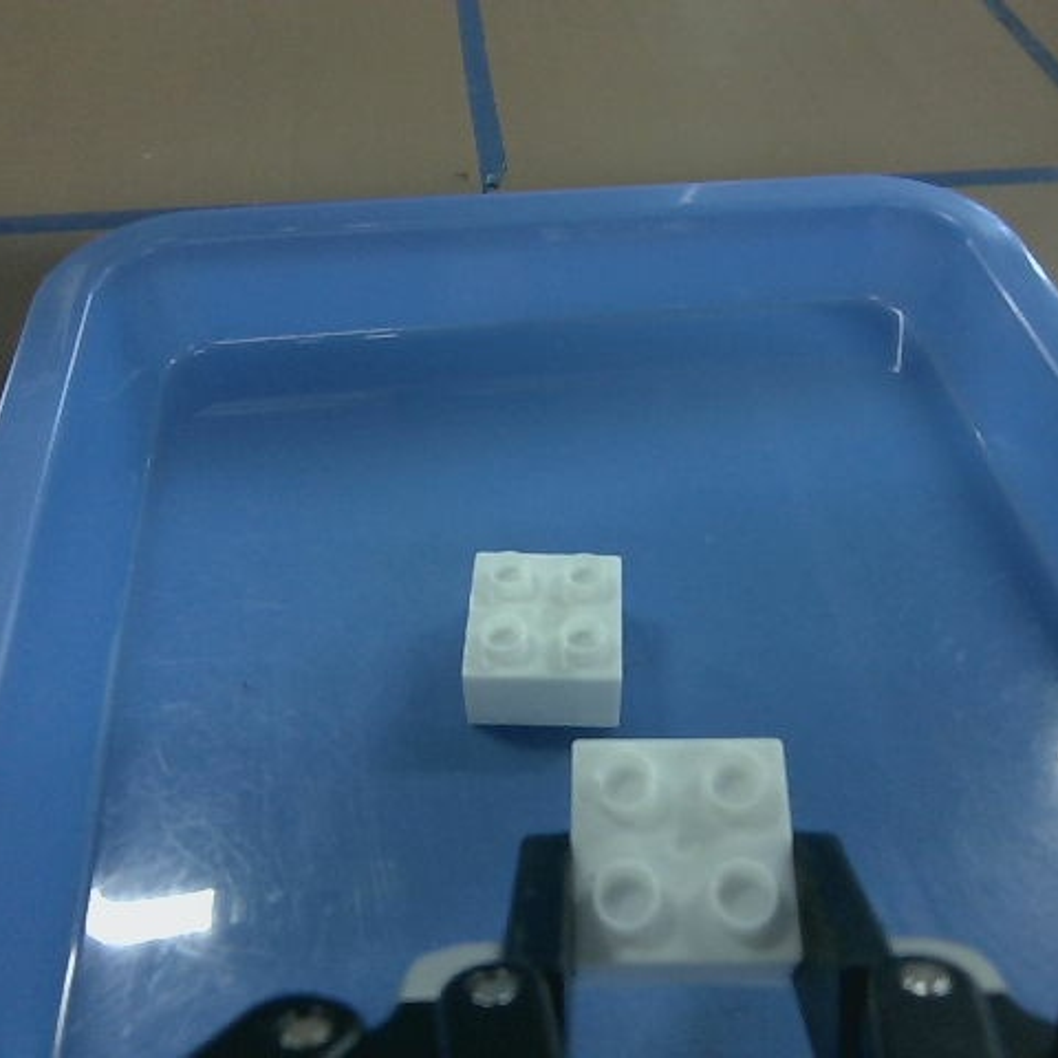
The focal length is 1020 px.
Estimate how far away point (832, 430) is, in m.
0.28
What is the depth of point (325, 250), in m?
0.28
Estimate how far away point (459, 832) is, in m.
0.20
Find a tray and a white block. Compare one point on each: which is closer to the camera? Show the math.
Tray: at (195, 783), depth ~ 20.6 cm
White block: at (679, 821), depth ~ 14.1 cm
Depths: 14.1 < 20.6
Closer: white block
